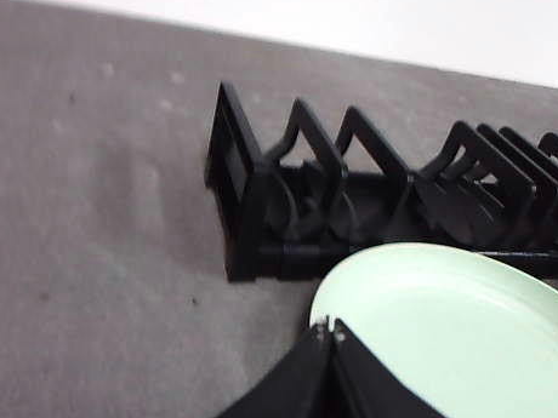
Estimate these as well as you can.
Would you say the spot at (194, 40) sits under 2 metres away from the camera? yes
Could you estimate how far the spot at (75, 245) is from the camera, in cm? 32.8 centimetres, roughly.
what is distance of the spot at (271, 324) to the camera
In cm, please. It's roughly 30.5 centimetres from the lens.
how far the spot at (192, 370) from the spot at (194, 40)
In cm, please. The distance is about 52.5 centimetres.
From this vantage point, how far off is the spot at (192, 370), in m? It's roughly 0.267 metres from the lens.
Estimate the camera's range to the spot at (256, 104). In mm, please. Approximately 577 millimetres.
